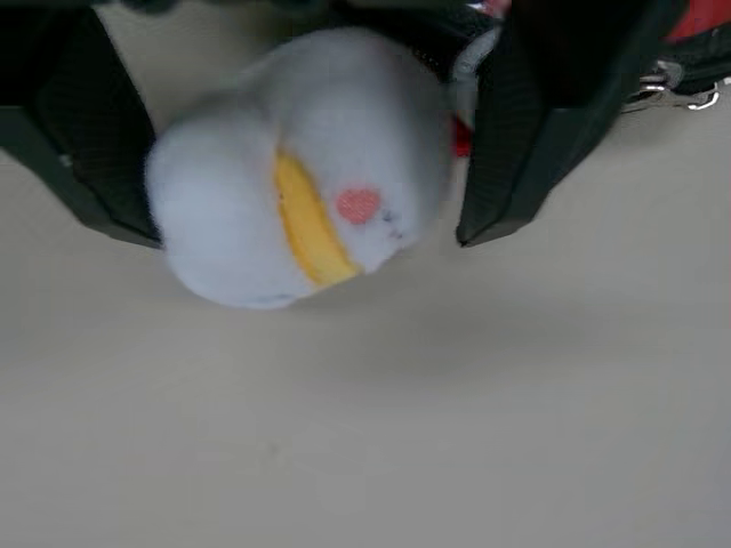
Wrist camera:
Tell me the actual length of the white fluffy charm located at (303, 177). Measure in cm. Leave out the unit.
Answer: 6.5
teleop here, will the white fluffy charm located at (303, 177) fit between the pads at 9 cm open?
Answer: yes
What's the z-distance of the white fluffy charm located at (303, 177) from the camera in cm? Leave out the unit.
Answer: 7.6
